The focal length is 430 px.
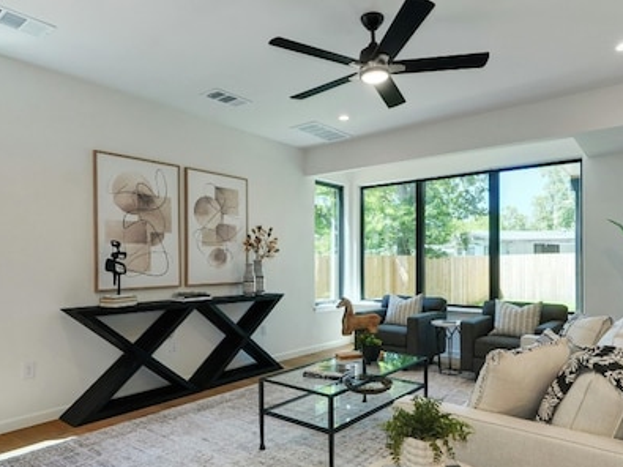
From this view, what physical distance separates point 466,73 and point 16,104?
3489mm

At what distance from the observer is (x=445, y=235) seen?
5899 millimetres

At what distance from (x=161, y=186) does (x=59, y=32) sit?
1585mm

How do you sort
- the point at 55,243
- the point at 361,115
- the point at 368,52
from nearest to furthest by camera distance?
the point at 368,52 → the point at 55,243 → the point at 361,115

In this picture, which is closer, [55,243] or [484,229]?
[55,243]

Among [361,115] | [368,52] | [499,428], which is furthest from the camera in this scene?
[361,115]

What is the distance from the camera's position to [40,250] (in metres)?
3.55

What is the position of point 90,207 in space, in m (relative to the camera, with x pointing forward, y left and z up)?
(3.86, 1.89, 0.21)

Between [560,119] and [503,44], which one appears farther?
[560,119]

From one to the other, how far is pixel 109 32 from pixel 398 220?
4.50 m

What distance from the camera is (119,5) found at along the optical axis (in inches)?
106

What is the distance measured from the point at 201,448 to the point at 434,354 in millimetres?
3046

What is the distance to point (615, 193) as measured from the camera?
14.3ft

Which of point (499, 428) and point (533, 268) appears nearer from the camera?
point (499, 428)

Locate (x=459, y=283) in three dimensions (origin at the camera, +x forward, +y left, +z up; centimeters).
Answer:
(570, -203, -69)

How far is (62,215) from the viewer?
3691 millimetres

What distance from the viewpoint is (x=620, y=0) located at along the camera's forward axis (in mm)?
2472

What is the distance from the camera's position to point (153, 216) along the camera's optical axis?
4.26 m

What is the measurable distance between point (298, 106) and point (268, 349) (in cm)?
291

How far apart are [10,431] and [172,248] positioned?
1.95m

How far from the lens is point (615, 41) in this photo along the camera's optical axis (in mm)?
2910

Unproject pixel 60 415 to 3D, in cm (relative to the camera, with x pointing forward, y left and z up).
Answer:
(356, 204, -150)

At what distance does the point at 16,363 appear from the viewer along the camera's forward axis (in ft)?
11.0
